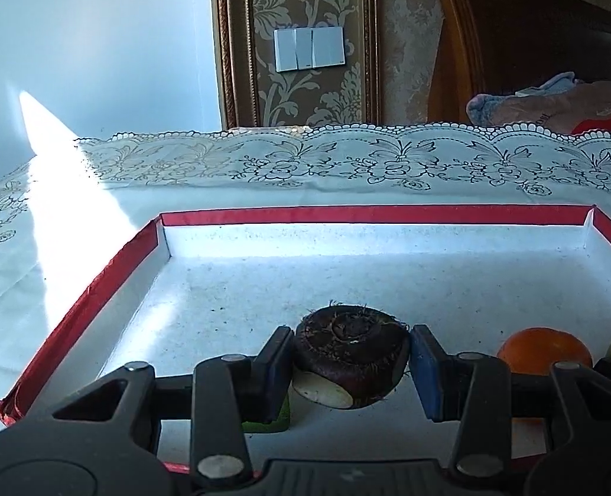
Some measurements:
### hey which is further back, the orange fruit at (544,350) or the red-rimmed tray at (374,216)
the red-rimmed tray

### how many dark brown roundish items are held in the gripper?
There is one dark brown item between the jaws.

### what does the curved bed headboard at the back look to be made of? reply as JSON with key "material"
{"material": "wood"}

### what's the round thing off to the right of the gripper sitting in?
It's sitting in the white tray with the red rim.

